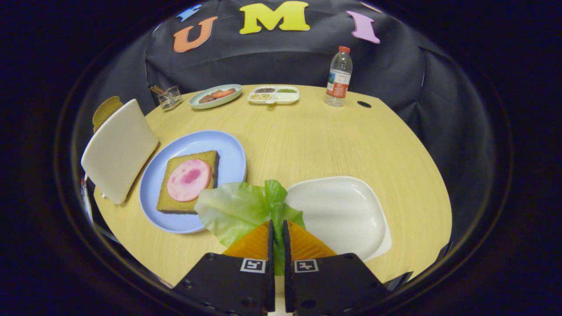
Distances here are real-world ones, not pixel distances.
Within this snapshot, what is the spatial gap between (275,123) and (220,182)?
19.9cm

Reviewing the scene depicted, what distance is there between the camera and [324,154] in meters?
0.248

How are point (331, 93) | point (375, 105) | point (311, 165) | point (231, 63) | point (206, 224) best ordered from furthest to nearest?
point (231, 63) > point (375, 105) > point (331, 93) > point (311, 165) > point (206, 224)

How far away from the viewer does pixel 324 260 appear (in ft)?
0.198

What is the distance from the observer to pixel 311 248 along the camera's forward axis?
0.274ft

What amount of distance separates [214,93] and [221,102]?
126mm

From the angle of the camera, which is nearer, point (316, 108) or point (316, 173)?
point (316, 173)

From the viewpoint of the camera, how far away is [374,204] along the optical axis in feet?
0.552

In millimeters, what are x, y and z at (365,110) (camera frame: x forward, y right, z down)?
(395, 274, -197)

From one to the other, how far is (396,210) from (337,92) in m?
0.375

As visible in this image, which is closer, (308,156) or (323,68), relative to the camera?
(308,156)

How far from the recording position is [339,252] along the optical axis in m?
0.124

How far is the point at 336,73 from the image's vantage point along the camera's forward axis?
301 mm

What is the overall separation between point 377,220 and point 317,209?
95mm

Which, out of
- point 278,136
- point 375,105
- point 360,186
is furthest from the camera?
point 375,105

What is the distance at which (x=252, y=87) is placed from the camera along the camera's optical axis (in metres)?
0.537

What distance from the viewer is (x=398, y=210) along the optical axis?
15.9cm

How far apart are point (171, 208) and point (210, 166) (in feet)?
0.321

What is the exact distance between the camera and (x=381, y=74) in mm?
474

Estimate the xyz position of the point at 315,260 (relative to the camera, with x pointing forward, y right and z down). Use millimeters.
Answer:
(61, 18, 67)

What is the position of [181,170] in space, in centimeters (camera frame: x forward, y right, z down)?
(18.0, -16.5, 1.8)

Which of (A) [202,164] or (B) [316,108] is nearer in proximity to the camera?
(A) [202,164]

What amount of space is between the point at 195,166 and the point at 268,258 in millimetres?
186
